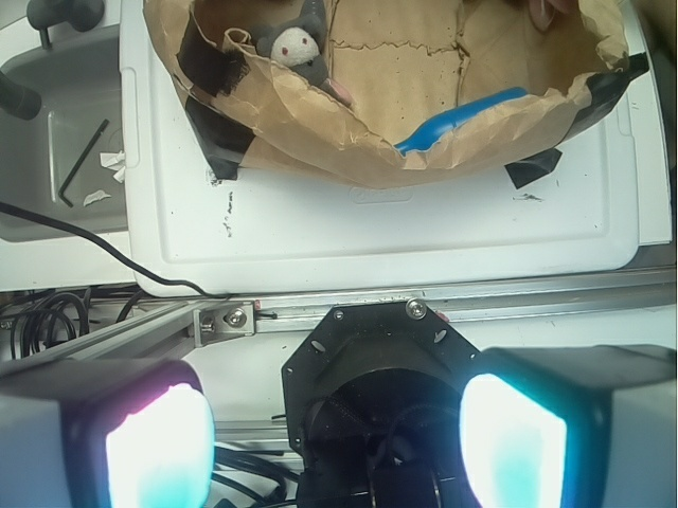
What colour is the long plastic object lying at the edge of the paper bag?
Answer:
Blue
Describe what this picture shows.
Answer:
An open brown paper bag holding a grey and white plush toy and a blue object sits on a white plastic surface, with a grey sink-like basin to the left and robot parts with glowing lights in the foreground.
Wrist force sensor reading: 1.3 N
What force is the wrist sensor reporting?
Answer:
1.3 N
Pixel (152, 234) is how far from the camera? Report lengths in cm.
Answer:
30.8 cm
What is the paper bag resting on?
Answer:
A white plastic lid or bin
